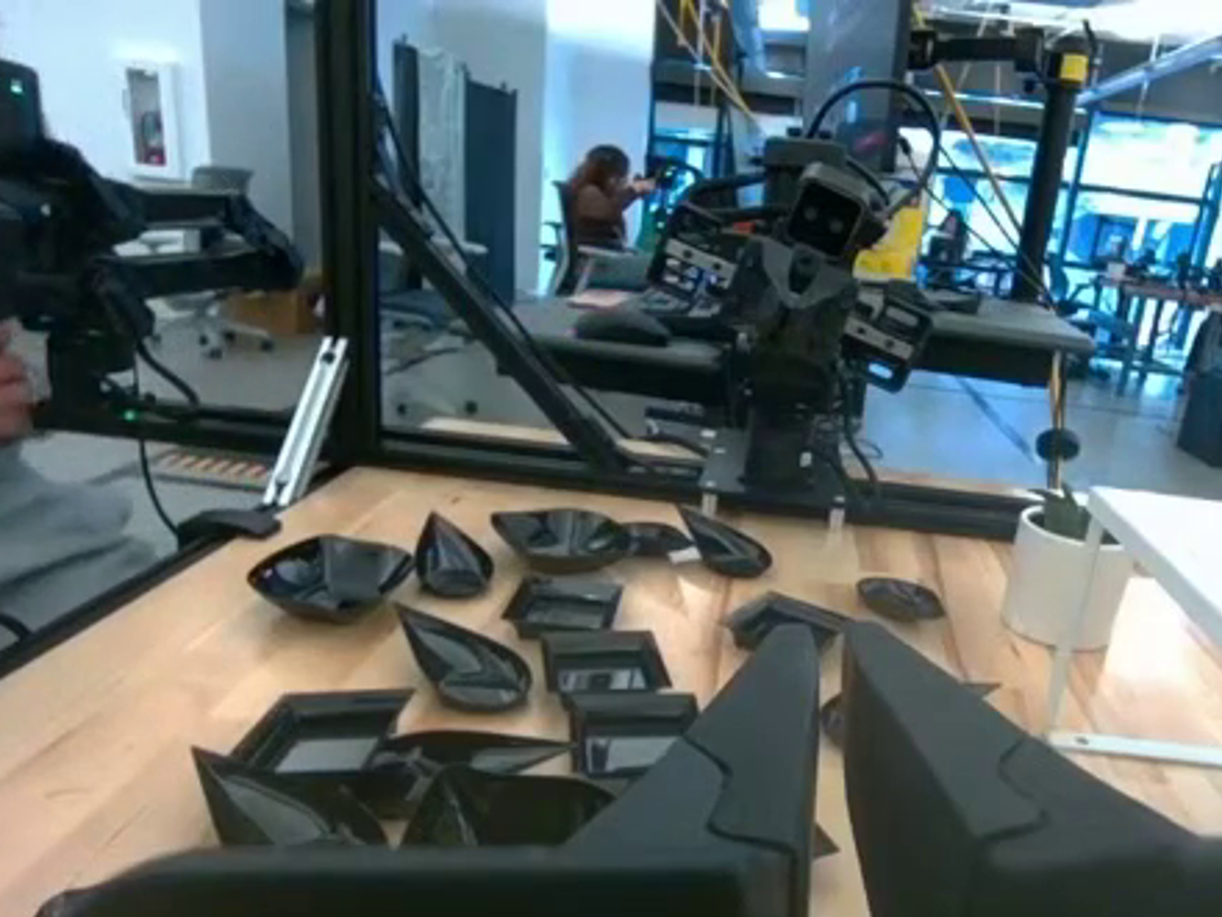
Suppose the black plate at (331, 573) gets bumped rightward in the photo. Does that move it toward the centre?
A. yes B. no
A

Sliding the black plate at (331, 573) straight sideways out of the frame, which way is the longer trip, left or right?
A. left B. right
B

